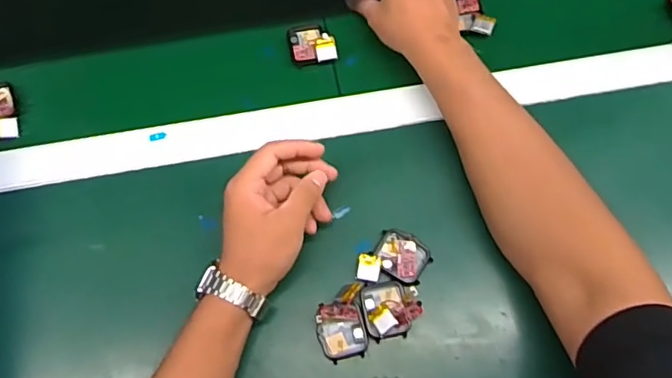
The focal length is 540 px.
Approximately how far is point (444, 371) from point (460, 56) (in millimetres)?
263

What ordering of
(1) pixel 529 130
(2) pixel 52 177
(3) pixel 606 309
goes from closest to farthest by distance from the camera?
(3) pixel 606 309 → (1) pixel 529 130 → (2) pixel 52 177

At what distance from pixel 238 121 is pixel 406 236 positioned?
0.201 m

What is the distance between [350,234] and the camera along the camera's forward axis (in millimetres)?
472

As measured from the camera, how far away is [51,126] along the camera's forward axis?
529 millimetres

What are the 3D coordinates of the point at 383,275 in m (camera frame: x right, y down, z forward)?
(0.040, 0.073, 0.459)

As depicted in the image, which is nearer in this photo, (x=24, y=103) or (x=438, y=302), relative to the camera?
(x=438, y=302)

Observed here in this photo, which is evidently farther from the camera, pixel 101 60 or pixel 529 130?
pixel 101 60

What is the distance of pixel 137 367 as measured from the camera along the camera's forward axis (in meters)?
0.446

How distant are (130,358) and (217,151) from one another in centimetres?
19.5

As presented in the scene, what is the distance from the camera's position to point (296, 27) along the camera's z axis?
0.549 m

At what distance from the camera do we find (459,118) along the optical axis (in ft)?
1.498

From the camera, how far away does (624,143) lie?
0.509 metres

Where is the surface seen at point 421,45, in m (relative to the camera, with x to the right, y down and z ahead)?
(0.076, -0.127, 0.479)

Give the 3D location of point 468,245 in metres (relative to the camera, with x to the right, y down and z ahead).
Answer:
(0.117, 0.049, 0.478)

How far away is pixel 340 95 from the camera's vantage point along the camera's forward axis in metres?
0.535

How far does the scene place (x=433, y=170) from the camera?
500mm

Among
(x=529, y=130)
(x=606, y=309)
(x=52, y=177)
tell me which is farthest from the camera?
(x=52, y=177)

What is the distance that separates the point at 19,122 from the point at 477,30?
45.4 centimetres

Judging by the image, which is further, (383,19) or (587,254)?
(383,19)

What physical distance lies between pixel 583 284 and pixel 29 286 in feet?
1.461

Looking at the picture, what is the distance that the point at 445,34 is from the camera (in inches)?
18.75

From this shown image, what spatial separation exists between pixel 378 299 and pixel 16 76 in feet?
1.346
